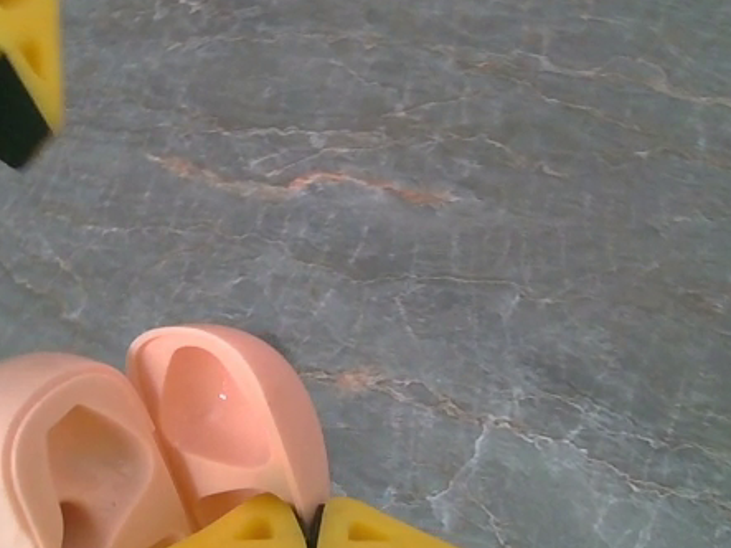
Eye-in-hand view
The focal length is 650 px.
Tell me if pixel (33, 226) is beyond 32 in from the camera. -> No
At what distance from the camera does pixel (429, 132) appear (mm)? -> 346 mm
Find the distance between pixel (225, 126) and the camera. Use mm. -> 370 mm
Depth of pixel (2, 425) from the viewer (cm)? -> 6.9 cm
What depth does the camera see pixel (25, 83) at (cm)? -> 10.5 cm
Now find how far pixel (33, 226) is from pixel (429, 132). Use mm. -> 232 mm
